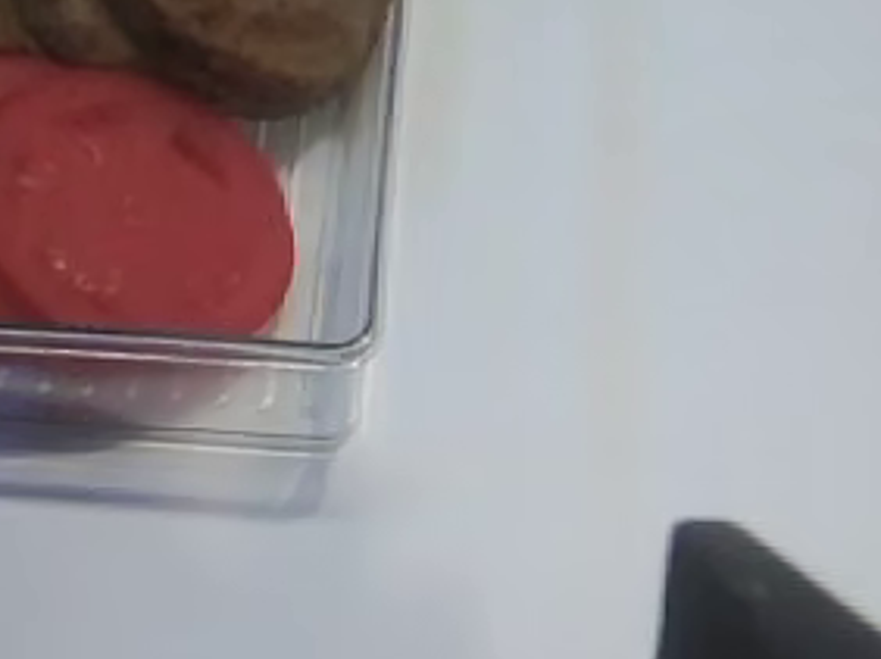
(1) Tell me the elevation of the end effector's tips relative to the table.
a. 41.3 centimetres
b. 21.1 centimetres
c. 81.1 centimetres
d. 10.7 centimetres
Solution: b
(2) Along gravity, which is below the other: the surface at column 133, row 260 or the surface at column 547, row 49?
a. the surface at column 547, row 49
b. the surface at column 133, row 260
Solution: a
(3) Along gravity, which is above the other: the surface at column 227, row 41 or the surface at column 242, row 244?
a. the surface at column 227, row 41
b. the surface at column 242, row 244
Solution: a
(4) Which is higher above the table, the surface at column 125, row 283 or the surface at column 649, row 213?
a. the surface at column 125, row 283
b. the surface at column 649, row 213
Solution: a
